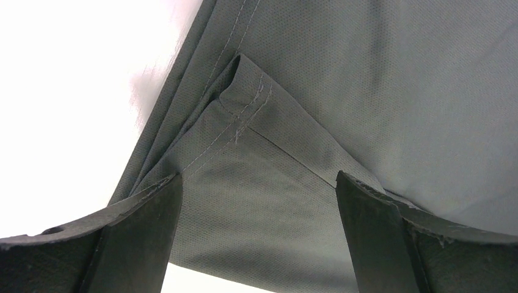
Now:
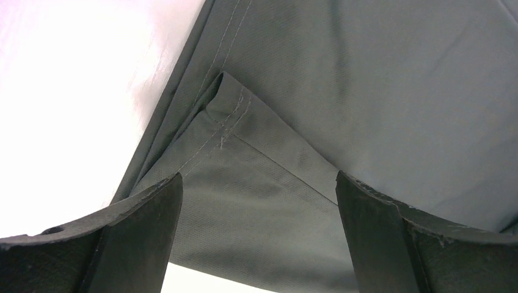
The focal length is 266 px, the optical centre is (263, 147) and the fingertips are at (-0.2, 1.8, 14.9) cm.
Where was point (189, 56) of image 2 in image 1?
[198, 34]
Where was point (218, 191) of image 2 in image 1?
[231, 190]
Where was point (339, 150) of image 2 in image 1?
[367, 146]
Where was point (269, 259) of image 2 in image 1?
[284, 262]
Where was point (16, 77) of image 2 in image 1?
out of view
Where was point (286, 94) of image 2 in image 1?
[310, 82]
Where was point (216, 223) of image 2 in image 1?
[228, 224]
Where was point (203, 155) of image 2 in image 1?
[215, 150]
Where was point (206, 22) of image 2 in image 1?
out of view
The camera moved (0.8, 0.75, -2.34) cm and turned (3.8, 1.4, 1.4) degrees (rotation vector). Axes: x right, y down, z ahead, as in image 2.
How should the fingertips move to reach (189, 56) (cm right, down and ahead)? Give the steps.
Match in image 1: (198, 34)
Lens distortion: small
Without the rotation = (198, 34) rotated by (-3.8, -1.4, -1.4) degrees = (190, 55)
Shift in x = 190 - 189 = 1 px, too small to triangulate
Depth: about 15.5 cm
Right of the camera = (x - centre x) * depth / focal length = (189 - 263) * 15.5 / 266 = -4.3 cm
Down from the camera = (y - centre y) * depth / focal length = (56 - 147) * 15.5 / 266 = -5.3 cm
Offset = (right, down, depth) - fingertips = (-4.3, -5.3, 15.5) - (-0.2, 1.8, 14.9) = (-4.1, -7.1, 0.6) cm
Between the fingers? no
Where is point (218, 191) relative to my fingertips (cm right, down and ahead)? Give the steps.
Match in image 1: (231, 190)
Lens distortion: small
Without the rotation = (231, 190) rotated by (-3.8, -1.4, -1.4) degrees = (225, 209)
Shift in y = 209 - 191 = 18 px
Pixels from centre = 209 - 147 = 62 px
Depth = (focal length * move down - pixels from centre * move ahead) / shift = (266 * 0.75 - 62 * (-2.34)) / 18 = (199.5 - (-145.08)) / 18 = 344.58 / 18 = 19.1 cm
Right of the camera = (x - centre x) * depth / focal length = (218 - 263) * 19.1 / 266 = -3.2 cm
Down from the camera = (y - centre y) * depth / focal length = (191 - 147) * 19.1 / 266 = 3.2 cm
Offset = (right, down, depth) - fingertips = (-3.2, 3.2, 19.1) - (-0.2, 1.8, 14.9) = (-3.0, 1.4, 4.2) cm
Between the fingers? no
